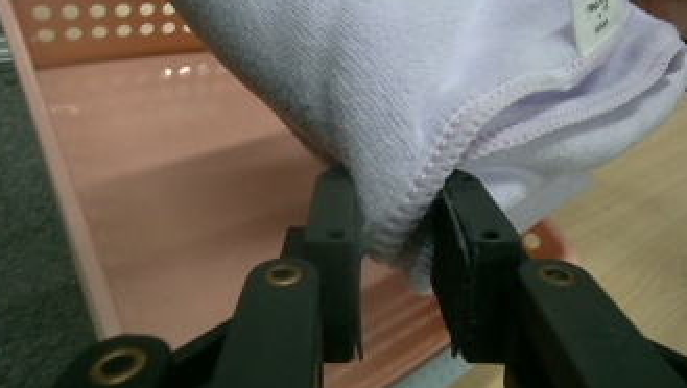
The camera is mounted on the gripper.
> Could you estimate how far the spot at (550, 90) is from the camera? Reply in plain English.
The depth of the spot at (550, 90) is 0.118 metres.
> Work out how far the spot at (157, 28) is from the camera's viewpoint. Reply in plain English.
Seen from the camera, the spot at (157, 28) lies at a depth of 0.317 metres.
> How much further from the lens than the spot at (514, 276) is the spot at (427, 11)? Reply in plain English.
The difference in camera distance, the spot at (427, 11) minus the spot at (514, 276), is 0.042 metres.
> How far away does the spot at (635, 251) sit from the point where this was shot? Reply in plain English.
From where the picture was taken, the spot at (635, 251) is about 0.394 metres away.
